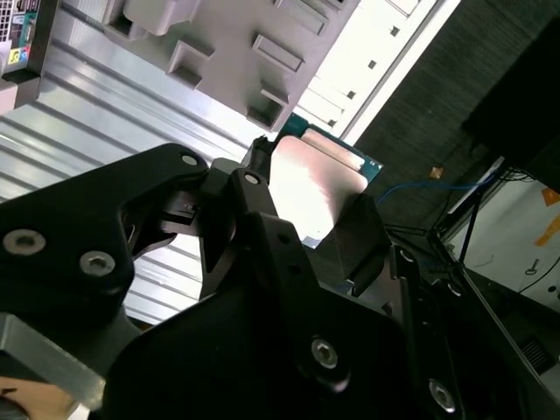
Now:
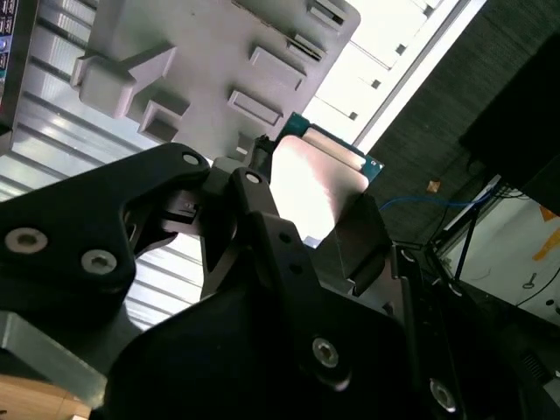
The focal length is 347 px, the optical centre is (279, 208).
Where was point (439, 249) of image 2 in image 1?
[443, 236]
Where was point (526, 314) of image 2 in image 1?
[528, 301]
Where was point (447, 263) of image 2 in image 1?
[451, 249]
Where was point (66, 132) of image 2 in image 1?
[92, 81]
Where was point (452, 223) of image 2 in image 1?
[457, 206]
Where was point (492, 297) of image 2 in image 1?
[494, 284]
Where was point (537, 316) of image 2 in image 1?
[539, 303]
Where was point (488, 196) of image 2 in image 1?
[492, 178]
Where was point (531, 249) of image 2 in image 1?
[533, 235]
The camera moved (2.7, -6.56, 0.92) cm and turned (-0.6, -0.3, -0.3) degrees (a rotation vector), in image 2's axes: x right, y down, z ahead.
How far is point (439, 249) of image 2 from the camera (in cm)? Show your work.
Same point in image 1: (443, 236)
Lens distortion: small
With the camera's turn undone = (443, 236) rotated by (0.6, 0.3, 0.3) degrees = (445, 233)
Disparity in y = 233 - 249 = -16 px
Pixels from centre = 233 - 208 = 25 px
Depth = (focal length × move down - pixels from centre × move ahead) / disparity = (347 × (-6.56) - 25 × 0.92) / (-16) = (-2276.32 - 23) / (-16) = -2299.32 / (-16) = 143.7 cm
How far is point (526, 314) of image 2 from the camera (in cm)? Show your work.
Same point in image 1: (528, 301)
Lens distortion: small
With the camera's turn undone = (528, 301) rotated by (0.6, 0.3, 0.3) degrees = (530, 299)
Disparity in y = 299 - 314 = -15 px
Pixels from centre = 299 - 208 = 91 px
Depth = (focal length × move down - pixels from centre × move ahead) / disparity = (347 × (-6.56) - 91 × 0.92) / (-15) = (-2276.32 - 83.72) / (-15) = -2360.04 / (-15) = 157.3 cm
